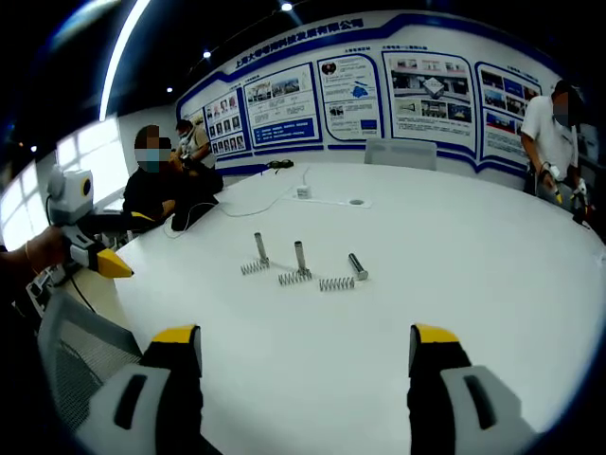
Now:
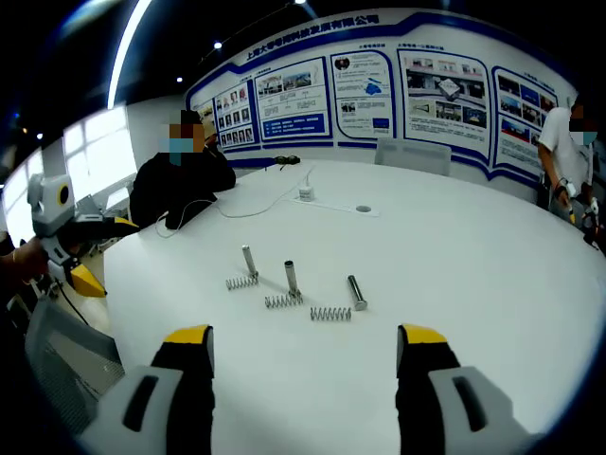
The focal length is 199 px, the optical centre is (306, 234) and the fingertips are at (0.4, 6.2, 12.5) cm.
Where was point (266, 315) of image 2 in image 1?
[279, 290]
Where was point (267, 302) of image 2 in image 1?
[280, 279]
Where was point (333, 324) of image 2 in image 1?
[340, 293]
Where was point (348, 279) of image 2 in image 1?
[349, 257]
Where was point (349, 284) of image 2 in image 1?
[350, 261]
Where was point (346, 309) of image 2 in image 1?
[349, 278]
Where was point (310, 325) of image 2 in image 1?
[319, 295]
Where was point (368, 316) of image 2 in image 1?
[370, 284]
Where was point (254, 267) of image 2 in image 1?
[265, 253]
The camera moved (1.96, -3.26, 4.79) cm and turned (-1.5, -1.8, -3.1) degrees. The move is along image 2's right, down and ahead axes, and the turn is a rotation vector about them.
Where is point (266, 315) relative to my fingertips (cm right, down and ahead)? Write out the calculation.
In image 1: (279, 290)
Lens distortion: too large to triangulate
Depth by eye ≈ 24.9 cm
Right of the camera ≈ -5.4 cm
Down from the camera ≈ 10.9 cm
From the fingertips = (right, down, depth) - fingertips = (-5.4, 10.9, 24.9) - (0.4, 6.2, 12.5) = (-5.8, 4.7, 12.4) cm
Is that point where the fingertips would close? no
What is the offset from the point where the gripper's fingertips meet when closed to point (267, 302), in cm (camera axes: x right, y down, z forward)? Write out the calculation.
In image 1: (280, 279)
Lens distortion: too large to triangulate
Depth by eye ≈ 25.9 cm
Right of the camera ≈ -5.4 cm
Down from the camera ≈ 9.4 cm
From the fingertips = (right, down, depth) - fingertips = (-5.4, 9.4, 25.9) - (0.4, 6.2, 12.5) = (-5.8, 3.2, 13.4) cm
Is that point where the fingertips would close? no
